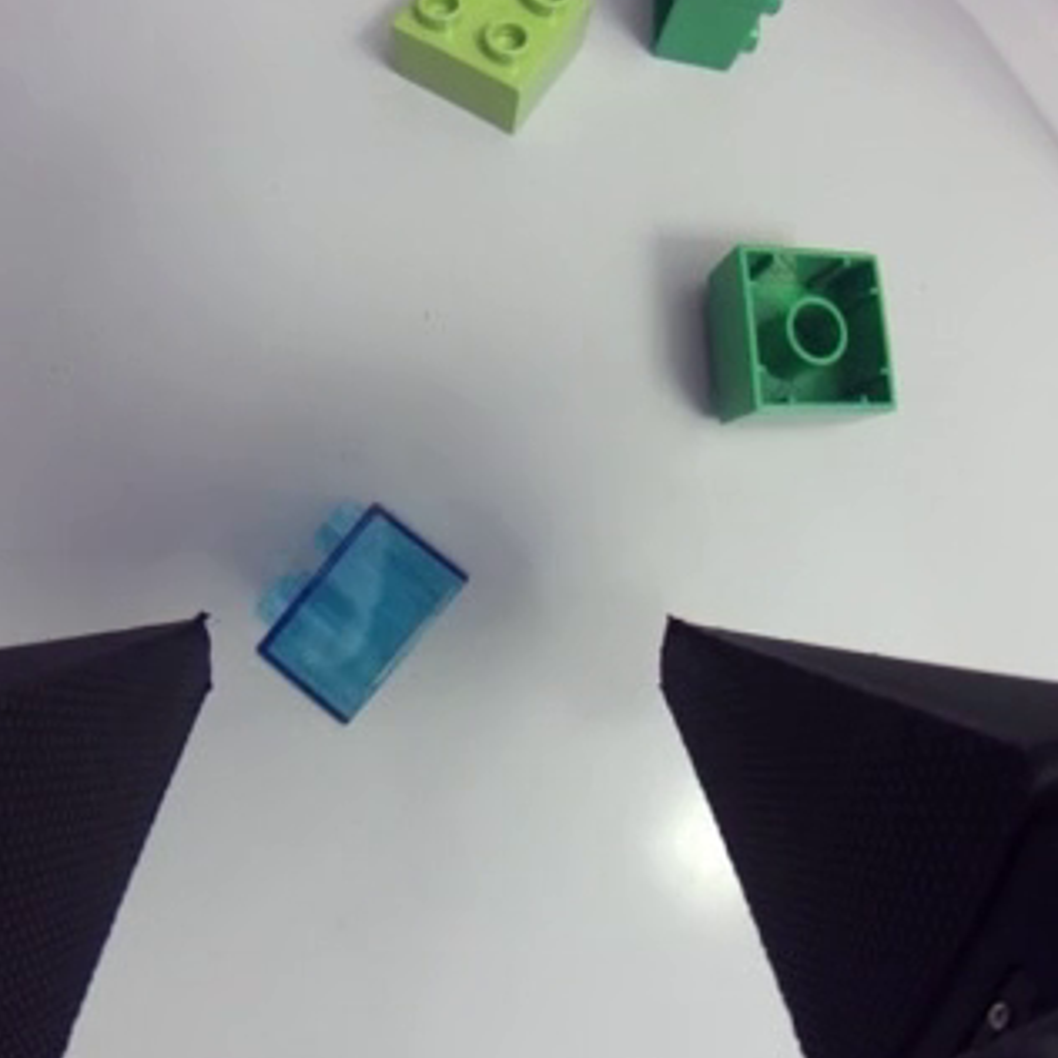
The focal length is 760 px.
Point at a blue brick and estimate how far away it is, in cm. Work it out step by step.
Pixel: (366, 607)
Endpoints: (289, 682), (413, 533)
Apparent span = sqrt((413 - 289)^2 + (682 - 533)^2) = 194 px
True span: about 3.1 cm
Distance = focal length * true span / apparent span = 760 * 3.1 / 194 = 12.1 cm
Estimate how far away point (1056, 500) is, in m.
0.148
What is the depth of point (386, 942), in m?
0.138
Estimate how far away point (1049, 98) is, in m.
0.160
